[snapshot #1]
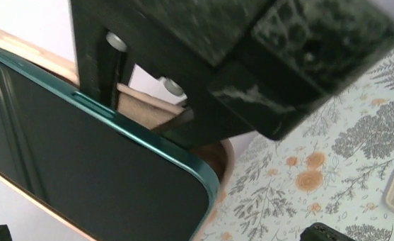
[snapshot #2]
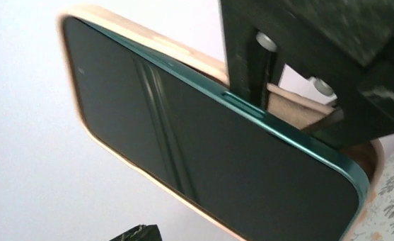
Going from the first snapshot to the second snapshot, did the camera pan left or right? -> left
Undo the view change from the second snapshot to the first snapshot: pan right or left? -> left
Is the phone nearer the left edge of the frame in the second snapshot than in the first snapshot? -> no
